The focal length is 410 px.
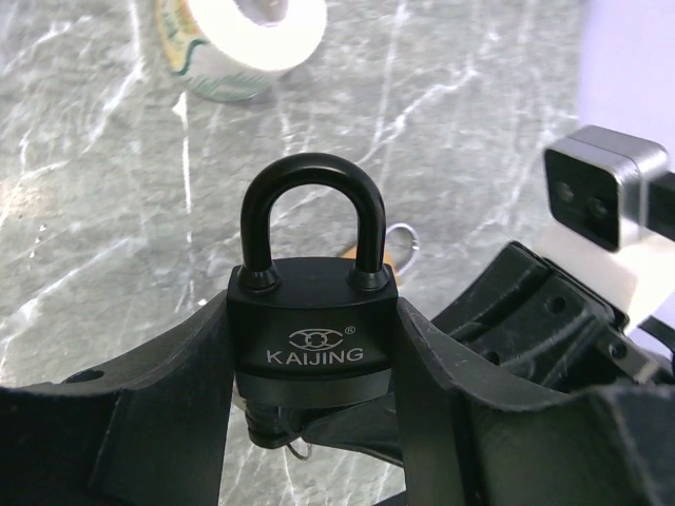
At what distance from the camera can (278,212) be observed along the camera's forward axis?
387mm

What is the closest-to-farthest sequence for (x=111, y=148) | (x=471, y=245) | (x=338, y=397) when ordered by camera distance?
(x=338, y=397), (x=111, y=148), (x=471, y=245)

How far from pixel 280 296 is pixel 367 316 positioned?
2.7 cm

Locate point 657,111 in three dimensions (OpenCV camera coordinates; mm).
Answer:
(469, -211, 596)

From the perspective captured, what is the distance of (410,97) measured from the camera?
46.5 centimetres

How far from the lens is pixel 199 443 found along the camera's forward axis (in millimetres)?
96

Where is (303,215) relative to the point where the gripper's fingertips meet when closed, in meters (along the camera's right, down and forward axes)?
(-0.026, -0.056, 0.252)

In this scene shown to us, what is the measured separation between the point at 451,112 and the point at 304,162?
17.26 inches

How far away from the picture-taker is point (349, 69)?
1.377 feet

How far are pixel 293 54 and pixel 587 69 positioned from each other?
2.017ft

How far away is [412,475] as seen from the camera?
10.4 centimetres

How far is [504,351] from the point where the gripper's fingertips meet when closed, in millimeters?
76

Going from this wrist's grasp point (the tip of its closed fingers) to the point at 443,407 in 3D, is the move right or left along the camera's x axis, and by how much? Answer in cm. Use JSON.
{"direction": "right", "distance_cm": 2.5}

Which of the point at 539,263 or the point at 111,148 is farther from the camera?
the point at 111,148

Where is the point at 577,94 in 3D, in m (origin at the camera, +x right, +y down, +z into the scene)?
(0.382, -0.255, 0.646)

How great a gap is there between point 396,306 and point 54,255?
279mm

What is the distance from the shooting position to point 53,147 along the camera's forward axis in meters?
0.292

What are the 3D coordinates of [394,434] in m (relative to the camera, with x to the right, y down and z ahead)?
(0.025, 0.076, 0.175)

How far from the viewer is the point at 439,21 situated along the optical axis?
0.481m

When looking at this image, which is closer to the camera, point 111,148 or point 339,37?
point 111,148

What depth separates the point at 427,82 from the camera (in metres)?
0.477

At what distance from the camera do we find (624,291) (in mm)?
161

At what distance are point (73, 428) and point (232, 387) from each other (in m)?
0.089

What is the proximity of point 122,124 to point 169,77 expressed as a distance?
0.054 meters

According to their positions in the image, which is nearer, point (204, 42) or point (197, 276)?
point (204, 42)

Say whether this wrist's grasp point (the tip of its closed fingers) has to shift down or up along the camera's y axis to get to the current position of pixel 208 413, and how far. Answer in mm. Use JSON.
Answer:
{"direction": "down", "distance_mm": 22}

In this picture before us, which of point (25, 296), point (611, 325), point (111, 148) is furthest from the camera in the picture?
point (111, 148)
